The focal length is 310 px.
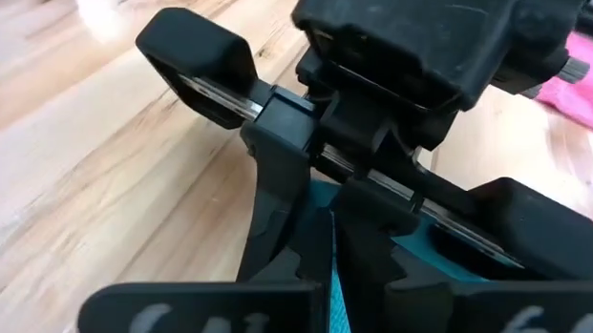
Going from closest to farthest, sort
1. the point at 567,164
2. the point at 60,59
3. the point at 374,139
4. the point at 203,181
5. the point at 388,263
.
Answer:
1. the point at 388,263
2. the point at 374,139
3. the point at 203,181
4. the point at 60,59
5. the point at 567,164

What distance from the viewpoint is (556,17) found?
0.071 meters

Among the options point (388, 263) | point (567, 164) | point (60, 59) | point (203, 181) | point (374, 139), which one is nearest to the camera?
point (388, 263)

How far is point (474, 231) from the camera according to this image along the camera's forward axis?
113mm

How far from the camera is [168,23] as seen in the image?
12.6 centimetres

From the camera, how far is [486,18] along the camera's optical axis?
0.072 metres

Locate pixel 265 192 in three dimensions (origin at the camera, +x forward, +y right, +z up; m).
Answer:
(0.125, -0.012, -0.010)

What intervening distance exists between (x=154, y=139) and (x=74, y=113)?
0.154 feet

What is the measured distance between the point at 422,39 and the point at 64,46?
227 millimetres

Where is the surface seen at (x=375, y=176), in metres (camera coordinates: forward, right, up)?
(0.119, 0.031, -0.004)

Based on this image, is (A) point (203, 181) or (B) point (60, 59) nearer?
(A) point (203, 181)

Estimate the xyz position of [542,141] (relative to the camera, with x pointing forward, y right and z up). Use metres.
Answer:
(0.248, 0.203, 0.020)

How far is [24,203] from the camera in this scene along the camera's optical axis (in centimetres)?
13.8

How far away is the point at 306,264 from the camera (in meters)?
0.065

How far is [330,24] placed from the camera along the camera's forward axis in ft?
0.276

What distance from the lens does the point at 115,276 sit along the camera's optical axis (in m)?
0.128

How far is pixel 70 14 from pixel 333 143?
23.0 centimetres

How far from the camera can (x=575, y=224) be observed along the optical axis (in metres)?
0.100

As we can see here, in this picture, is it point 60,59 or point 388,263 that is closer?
point 388,263

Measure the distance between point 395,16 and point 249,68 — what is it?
71 mm

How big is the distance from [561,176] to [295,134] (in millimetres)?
227

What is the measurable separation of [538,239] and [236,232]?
12.0cm
